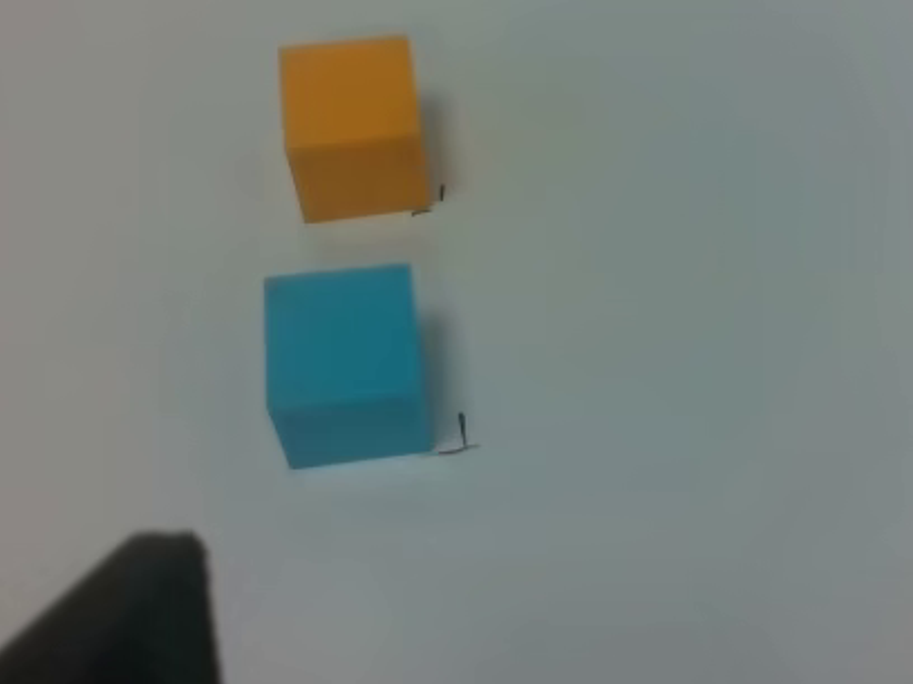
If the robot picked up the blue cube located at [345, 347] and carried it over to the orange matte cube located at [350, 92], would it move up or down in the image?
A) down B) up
B) up
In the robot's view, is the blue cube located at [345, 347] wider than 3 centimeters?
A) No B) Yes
B) Yes
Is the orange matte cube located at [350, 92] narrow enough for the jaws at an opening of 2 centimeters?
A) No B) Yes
A) No
